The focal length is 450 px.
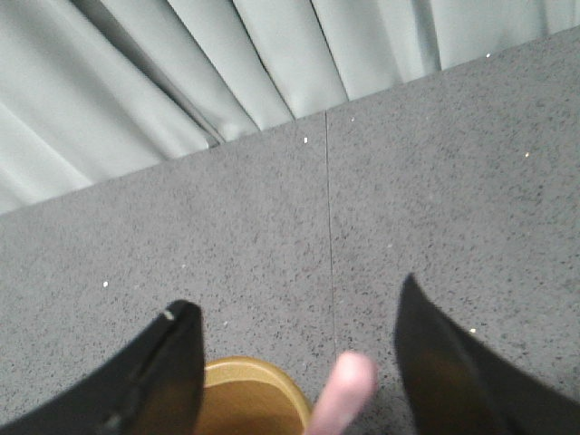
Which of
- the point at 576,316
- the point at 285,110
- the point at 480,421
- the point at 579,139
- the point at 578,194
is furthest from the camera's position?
the point at 285,110

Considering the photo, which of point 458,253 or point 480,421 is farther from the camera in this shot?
point 458,253

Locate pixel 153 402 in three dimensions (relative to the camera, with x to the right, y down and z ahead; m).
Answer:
(-0.021, 0.031, 0.071)

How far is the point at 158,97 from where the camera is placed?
523mm

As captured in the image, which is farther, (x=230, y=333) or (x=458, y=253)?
(x=230, y=333)

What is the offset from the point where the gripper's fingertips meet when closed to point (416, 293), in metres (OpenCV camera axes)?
(0.028, -0.012, -0.011)

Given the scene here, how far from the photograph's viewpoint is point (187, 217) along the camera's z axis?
0.508 m

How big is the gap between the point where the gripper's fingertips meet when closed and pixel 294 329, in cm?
24.0

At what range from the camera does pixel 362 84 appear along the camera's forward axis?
20.59 inches

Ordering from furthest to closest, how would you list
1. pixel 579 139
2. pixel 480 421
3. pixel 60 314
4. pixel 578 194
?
1. pixel 60 314
2. pixel 579 139
3. pixel 578 194
4. pixel 480 421

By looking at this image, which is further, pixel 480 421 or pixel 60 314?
pixel 60 314

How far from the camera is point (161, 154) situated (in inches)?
24.15

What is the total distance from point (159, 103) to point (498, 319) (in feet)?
1.390

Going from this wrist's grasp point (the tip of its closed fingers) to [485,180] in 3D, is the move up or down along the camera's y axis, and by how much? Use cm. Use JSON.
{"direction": "up", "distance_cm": 5.4}

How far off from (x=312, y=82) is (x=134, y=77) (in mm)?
200

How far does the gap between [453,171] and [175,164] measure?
36.0 cm

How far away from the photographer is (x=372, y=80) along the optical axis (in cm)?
51.9

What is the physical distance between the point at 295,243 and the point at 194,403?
322 mm

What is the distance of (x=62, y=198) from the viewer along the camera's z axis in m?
0.657

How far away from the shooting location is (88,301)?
472 mm

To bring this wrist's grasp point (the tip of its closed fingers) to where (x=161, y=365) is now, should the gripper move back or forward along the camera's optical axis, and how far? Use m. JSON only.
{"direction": "back", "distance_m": 0.036}

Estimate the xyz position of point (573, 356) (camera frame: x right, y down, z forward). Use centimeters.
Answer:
(16.6, 8.7, 26.0)

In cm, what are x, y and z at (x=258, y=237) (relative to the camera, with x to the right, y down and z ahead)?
(-2.8, 3.0, 43.7)

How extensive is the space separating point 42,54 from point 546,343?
0.547m

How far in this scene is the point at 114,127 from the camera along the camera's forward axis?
0.575 metres

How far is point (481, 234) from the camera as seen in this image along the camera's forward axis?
0.341 meters

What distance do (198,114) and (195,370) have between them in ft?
1.625
